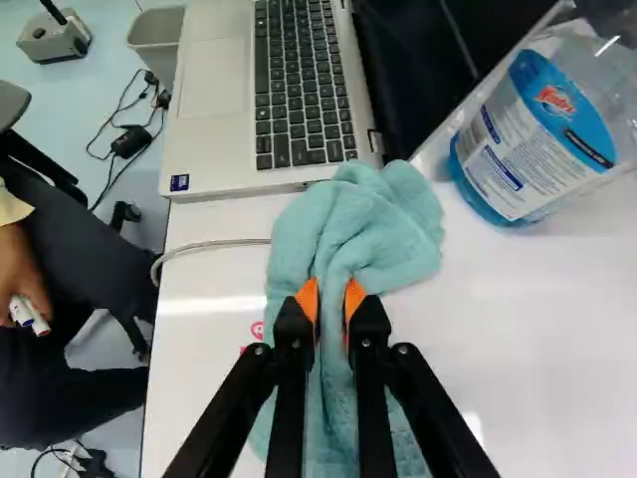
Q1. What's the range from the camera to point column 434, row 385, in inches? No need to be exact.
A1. ~4 inches.

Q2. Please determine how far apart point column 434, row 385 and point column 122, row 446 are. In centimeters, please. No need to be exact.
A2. ~124 centimeters.

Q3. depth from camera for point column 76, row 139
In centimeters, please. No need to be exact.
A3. ~125 centimeters.

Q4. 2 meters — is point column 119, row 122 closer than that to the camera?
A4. Yes.

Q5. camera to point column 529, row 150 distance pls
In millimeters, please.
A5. ~161 millimeters.

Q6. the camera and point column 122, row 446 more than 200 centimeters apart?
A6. No.

